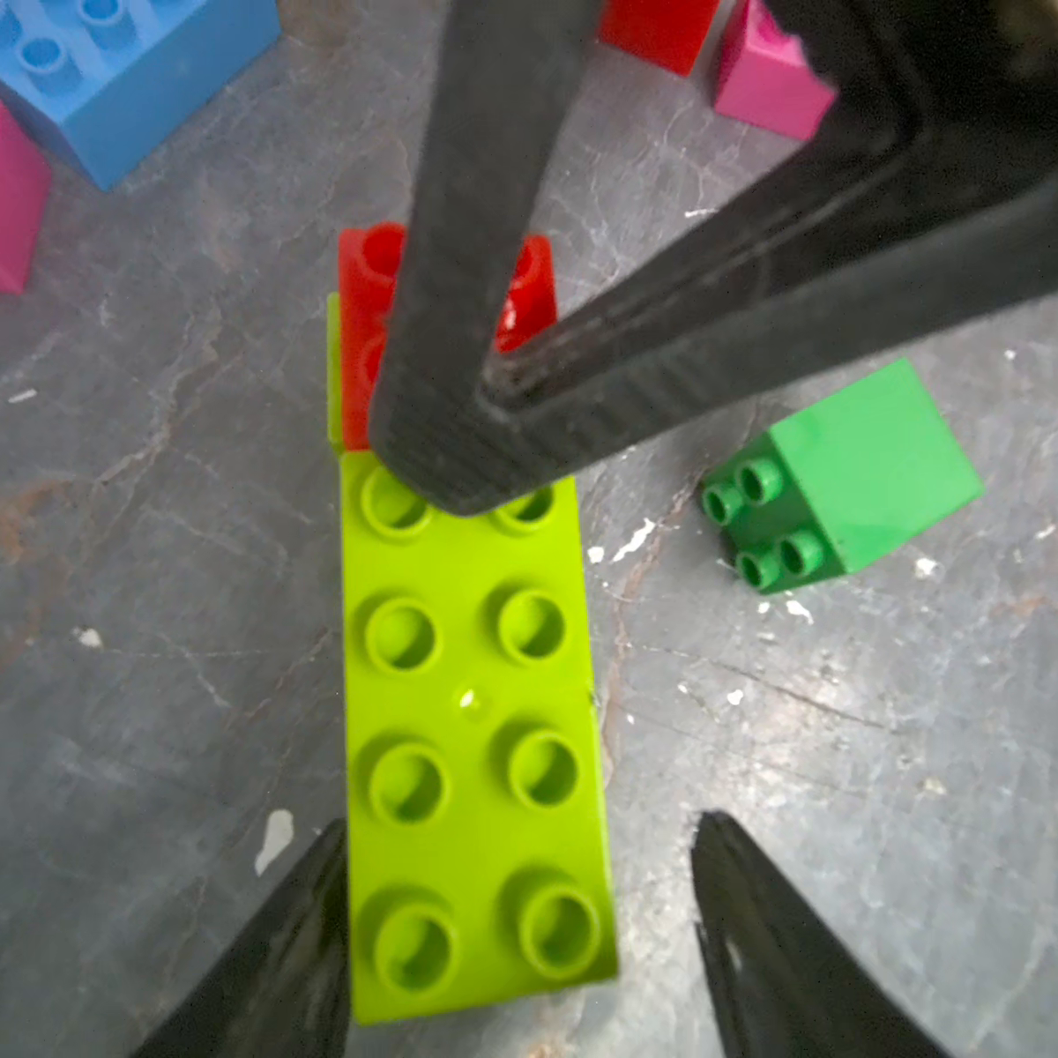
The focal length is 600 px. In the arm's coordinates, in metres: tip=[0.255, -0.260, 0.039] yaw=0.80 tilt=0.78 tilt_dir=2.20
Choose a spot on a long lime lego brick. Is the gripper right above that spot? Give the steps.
Long lime lego brick: at (480, 890)
Spot straight below the gripper: (526, 868)
Gap right in the picture ≈ -0.010 m
Gap up in the picture ≈ 0.003 m
Picture right, in the arm's axes = (cos(yaw), sin(yaw)) = (cos(0.80), sin(0.80)) = (0.697, 0.717)
Picture up, in the arm's axes = (-sin(yaw), cos(yaw)) = (-0.717, 0.697)
Move = gap right × picture right + gap up × picture up = -0.010 × (0.697, 0.717) + 0.003 × (-0.717, 0.697) = (-0.009, -0.005) m
Target = tip + move = (0.255, -0.260) + (-0.009, -0.005) = (0.246, -0.265) m
Distance to move = √((-0.009)² + (-0.005)²) = 0.010 m
Lined up (within 0.02 m)? 0.010 < 0.02, so yes
